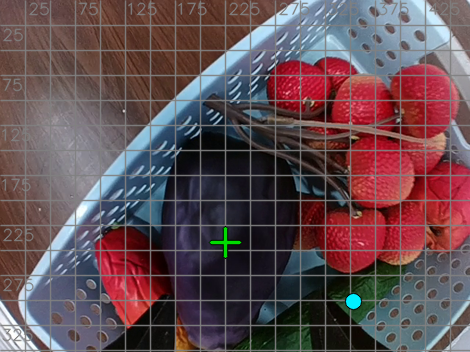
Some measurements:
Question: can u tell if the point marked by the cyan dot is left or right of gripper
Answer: right

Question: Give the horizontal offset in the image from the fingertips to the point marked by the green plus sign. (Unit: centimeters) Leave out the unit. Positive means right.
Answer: -0.8

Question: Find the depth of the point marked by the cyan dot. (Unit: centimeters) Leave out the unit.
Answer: 13.7

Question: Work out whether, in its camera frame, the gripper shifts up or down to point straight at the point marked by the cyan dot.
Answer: down

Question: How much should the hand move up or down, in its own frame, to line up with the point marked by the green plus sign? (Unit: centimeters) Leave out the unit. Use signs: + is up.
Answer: +1.8

